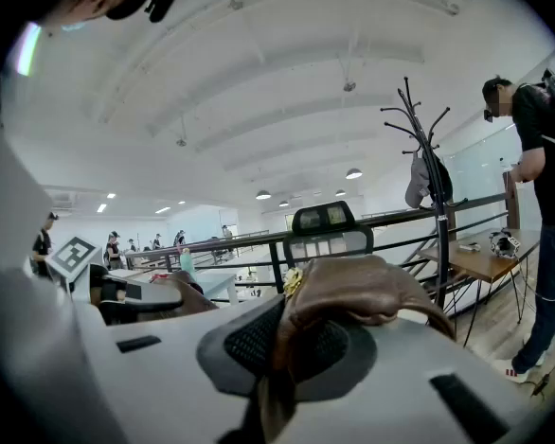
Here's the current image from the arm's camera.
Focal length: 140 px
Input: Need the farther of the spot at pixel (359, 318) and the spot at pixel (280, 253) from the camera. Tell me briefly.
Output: The spot at pixel (280, 253) lies farther out.
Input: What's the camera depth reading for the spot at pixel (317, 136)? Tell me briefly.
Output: Depth: 11.6 ft.
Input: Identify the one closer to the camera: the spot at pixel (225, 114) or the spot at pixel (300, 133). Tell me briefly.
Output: The spot at pixel (225, 114) is closest.
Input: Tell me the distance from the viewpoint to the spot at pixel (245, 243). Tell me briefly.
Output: The spot at pixel (245, 243) sits about 3.7 ft away.
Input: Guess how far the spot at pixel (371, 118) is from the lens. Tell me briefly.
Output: I'd estimate 8.5 ft.
